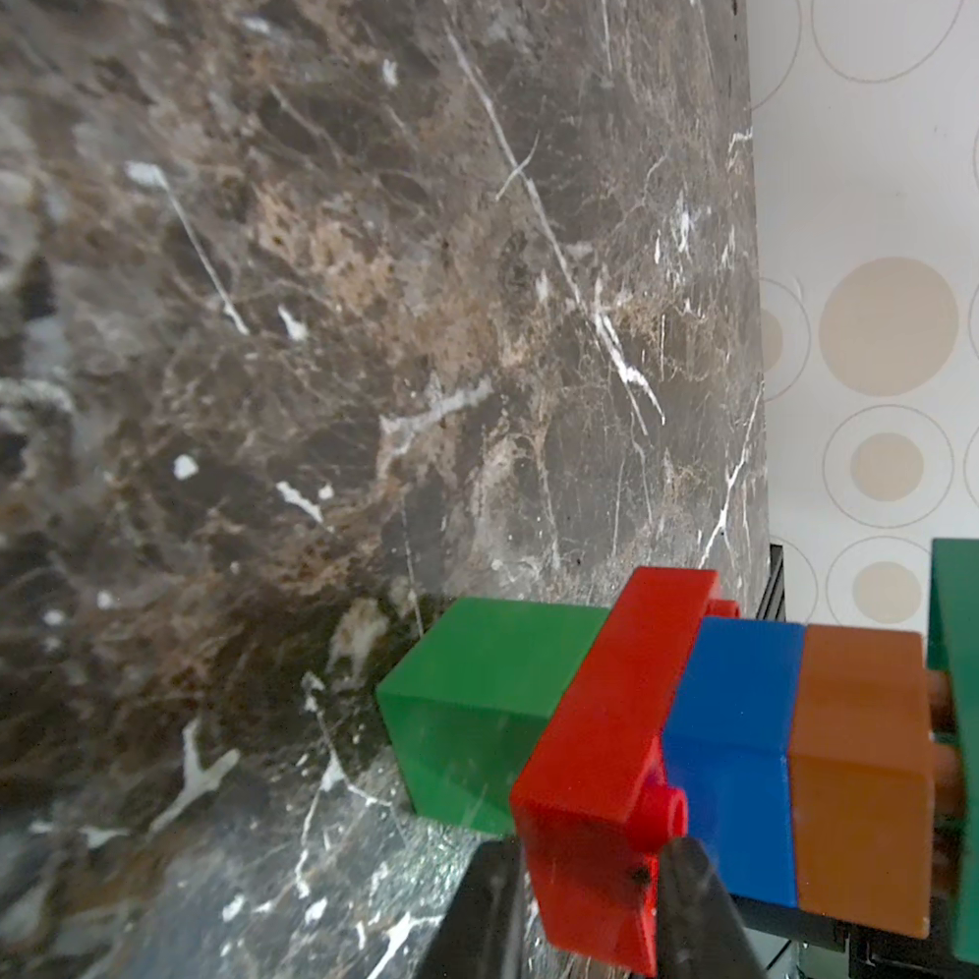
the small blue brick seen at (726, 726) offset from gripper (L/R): right 2.2 cm
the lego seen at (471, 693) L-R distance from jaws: left 2.1 cm
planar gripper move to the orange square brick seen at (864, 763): right 3.9 cm, up 1.5 cm
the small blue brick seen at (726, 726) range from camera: 10.3 cm
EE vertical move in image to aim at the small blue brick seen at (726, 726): up
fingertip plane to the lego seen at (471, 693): 3.3 cm
